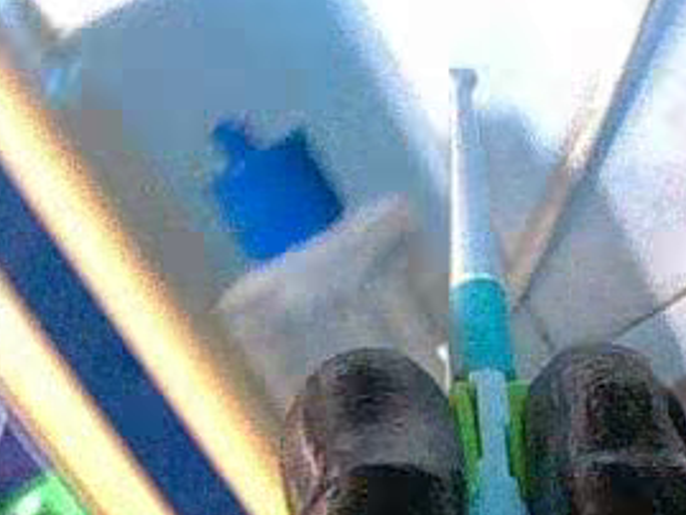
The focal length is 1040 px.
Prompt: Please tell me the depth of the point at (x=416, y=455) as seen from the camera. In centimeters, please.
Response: about 7.9 centimeters

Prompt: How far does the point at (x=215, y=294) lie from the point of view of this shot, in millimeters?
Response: about 283 millimeters

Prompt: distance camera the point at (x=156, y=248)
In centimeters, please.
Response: about 27.4 centimeters

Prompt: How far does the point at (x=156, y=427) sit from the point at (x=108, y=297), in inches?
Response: about 1.4 inches

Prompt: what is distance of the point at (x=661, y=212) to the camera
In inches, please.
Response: about 18.5 inches

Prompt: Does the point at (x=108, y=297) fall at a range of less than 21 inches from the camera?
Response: yes

